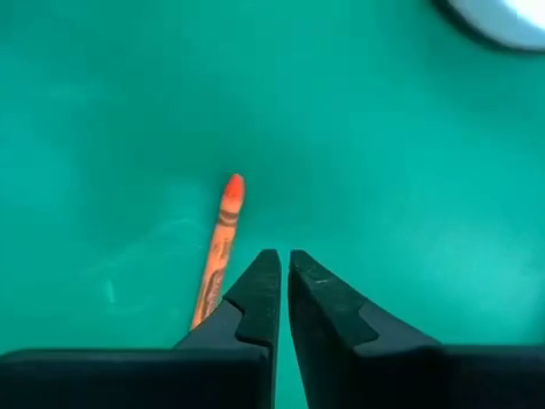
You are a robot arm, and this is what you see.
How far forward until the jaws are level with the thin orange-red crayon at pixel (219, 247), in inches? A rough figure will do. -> 2
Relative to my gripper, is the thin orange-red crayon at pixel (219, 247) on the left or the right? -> left
